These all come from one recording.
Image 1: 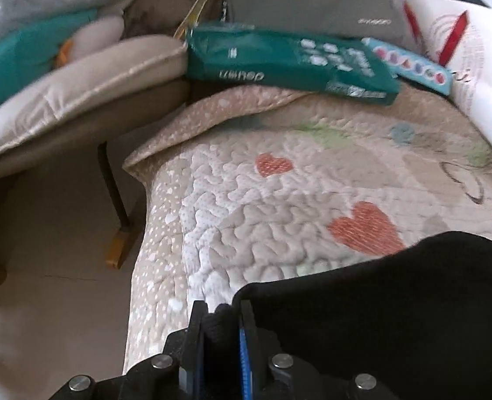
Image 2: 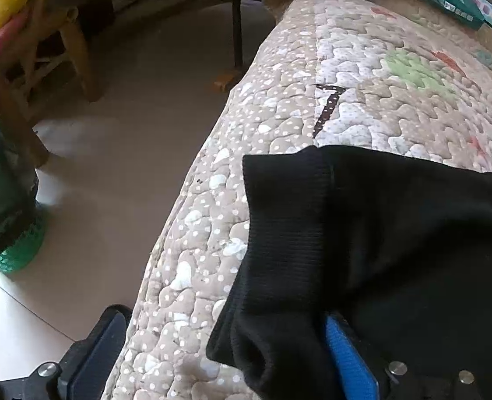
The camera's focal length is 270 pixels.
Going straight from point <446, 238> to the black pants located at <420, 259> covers 2.1cm.
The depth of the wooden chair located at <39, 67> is 44.5cm.
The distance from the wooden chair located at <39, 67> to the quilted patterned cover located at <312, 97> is 63.9cm.
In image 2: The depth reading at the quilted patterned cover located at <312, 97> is 19.1cm.
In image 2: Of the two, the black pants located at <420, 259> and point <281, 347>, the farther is the black pants located at <420, 259>.
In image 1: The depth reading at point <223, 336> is 10.7cm.
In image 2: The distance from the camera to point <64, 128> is 60.2cm.
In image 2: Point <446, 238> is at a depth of 11.2cm.
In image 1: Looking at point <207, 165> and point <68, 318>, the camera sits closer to point <207, 165>.
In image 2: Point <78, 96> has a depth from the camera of 67.4cm.
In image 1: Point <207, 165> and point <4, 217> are 78.2cm apart.
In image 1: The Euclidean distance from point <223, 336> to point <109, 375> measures 45.2cm.
